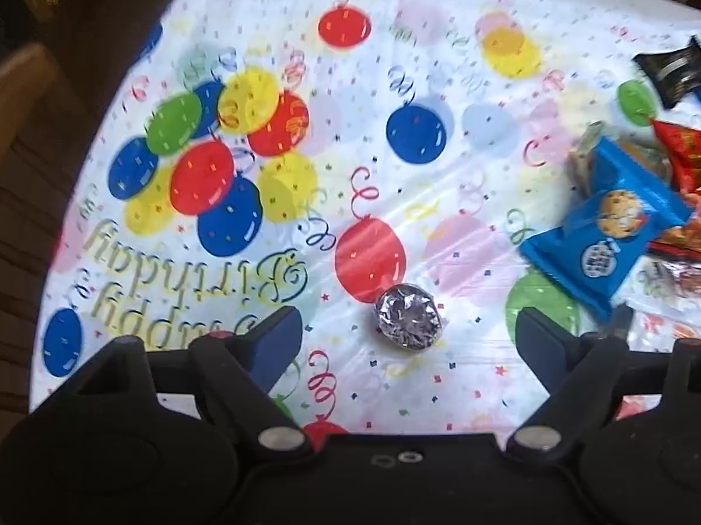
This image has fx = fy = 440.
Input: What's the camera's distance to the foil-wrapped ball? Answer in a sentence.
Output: The distance between the lens and the foil-wrapped ball is 21.3 cm.
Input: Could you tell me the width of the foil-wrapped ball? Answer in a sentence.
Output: To fit around the foil-wrapped ball, the fingers should spread 3.6 cm.
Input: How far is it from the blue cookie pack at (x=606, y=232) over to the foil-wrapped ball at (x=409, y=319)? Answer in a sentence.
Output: The distance separating the blue cookie pack at (x=606, y=232) and the foil-wrapped ball at (x=409, y=319) is roughly 11.3 cm.
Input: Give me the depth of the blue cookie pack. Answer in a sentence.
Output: The camera sees the blue cookie pack at a depth of 21.5 cm.
